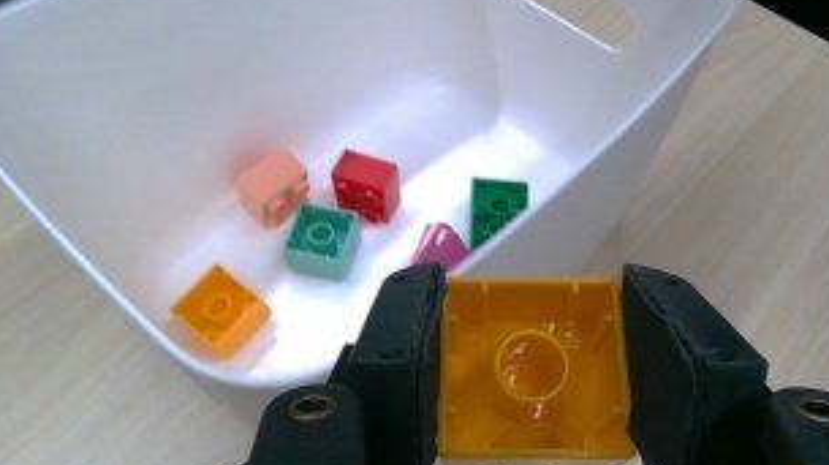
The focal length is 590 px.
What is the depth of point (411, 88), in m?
0.378
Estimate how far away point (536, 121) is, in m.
0.373
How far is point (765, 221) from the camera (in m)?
0.374
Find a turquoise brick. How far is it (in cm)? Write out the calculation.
Position in the image: (322, 246)
Opposite edges: (292, 233), (355, 248)
Apparent size = √((355 − 292)² + (248 − 233)²) = 65 px
Real size ≈ 3.5 cm
Distance from the camera = focal length × real size ÷ apparent size = 590 × 3.5 ÷ 65 = 31.8 cm
